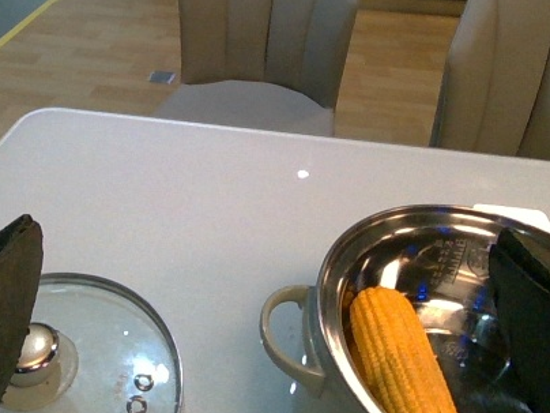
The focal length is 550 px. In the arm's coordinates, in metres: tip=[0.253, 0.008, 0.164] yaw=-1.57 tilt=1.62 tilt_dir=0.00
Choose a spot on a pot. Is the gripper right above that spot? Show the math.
Pot: pixel (324, 390)
Spot straight below the gripper: below the picture
Error right in the picture ≈ 0.069 m
Error up in the picture ≈ 0.146 m
Picture right, in the arm's axes = (cos(yaw), sin(yaw)) = (cos(-1.57), sin(-1.57)) = (0.001, -1.000)
Picture up, in the arm's axes = (-sin(yaw), cos(yaw)) = (1.000, 0.001)
Move = error right * picture right + error up * picture up = 0.069 * (0.001, -1.000) + 0.146 * (1.000, 0.001) = (0.146, -0.069) m
New position = tip + move = (0.253, 0.008) + (0.146, -0.069) = (0.399, -0.061) m
Length of the move = sqrt(0.146^2 + (-0.069)^2) = 0.161 m
Lined up (within 0.02 m)? 0.161 >= 0.02, so no
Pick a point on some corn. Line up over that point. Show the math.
Corn: pixel (405, 365)
Spot straight below the gripper: below the picture
Error right in the picture ≈ 0.126 m
Error up in the picture ≈ 0.164 m
Picture right, in the arm's axes = (cos(yaw), sin(yaw)) = (cos(-1.57), sin(-1.57)) = (0.001, -1.000)
Picture up, in the arm's axes = (-sin(yaw), cos(yaw)) = (1.000, 0.001)
Move = error right * picture right + error up * picture up = 0.126 * (0.001, -1.000) + 0.164 * (1.000, 0.001) = (0.164, -0.126) m
New position = tip + move = (0.253, 0.008) + (0.164, -0.126) = (0.417, -0.118) m
Length of the move = sqrt(0.164^2 + (-0.126)^2) = 0.207 m
Lined up before the move (within 0.02 m)? 0.207 >= 0.02, so no
